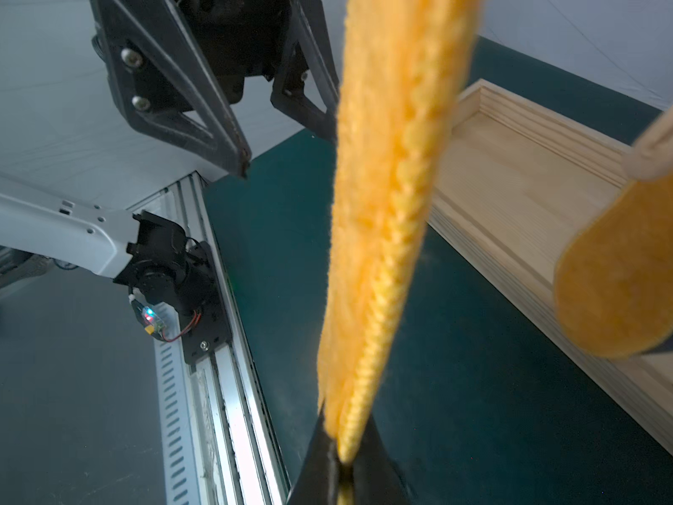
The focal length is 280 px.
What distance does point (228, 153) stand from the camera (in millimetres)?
129

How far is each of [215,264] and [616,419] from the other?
552mm

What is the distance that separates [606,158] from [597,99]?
0.160 meters

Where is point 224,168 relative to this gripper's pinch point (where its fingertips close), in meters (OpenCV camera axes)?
(-0.055, -0.086, 0.039)

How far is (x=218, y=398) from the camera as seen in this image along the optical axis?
0.385 meters

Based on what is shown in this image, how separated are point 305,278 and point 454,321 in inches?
8.68

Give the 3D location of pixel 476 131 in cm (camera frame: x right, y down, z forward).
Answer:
(25.9, -20.7, 51.2)

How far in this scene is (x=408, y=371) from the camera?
0.345 meters

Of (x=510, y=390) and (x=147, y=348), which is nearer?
(x=510, y=390)

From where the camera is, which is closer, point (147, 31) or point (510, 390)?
point (147, 31)

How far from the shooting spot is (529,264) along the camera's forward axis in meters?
0.370

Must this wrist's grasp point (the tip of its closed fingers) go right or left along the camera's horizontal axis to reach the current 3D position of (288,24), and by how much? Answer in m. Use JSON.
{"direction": "left", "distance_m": 0.030}

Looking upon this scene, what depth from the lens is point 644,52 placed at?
433 millimetres

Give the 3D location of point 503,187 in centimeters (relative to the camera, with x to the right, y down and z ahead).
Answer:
(26.3, -9.5, 43.9)

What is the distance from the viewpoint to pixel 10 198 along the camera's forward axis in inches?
10.58

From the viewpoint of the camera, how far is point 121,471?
37.1 centimetres

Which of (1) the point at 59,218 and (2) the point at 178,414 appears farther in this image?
(2) the point at 178,414

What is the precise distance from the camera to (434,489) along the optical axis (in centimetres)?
28.6

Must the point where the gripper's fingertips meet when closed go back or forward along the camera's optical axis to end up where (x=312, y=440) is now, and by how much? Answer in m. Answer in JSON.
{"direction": "back", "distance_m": 0.019}

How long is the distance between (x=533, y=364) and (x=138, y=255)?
1.549 feet

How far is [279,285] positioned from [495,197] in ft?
1.178

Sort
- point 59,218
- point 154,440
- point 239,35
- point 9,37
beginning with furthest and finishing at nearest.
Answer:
point 9,37 > point 154,440 > point 59,218 > point 239,35

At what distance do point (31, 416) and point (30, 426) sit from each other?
0.015 m

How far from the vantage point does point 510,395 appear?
308 millimetres

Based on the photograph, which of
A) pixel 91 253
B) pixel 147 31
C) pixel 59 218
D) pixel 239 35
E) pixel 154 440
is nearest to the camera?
pixel 147 31

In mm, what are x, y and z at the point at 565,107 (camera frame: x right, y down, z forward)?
(410, -242, 492)

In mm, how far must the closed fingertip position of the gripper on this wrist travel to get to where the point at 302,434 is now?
288
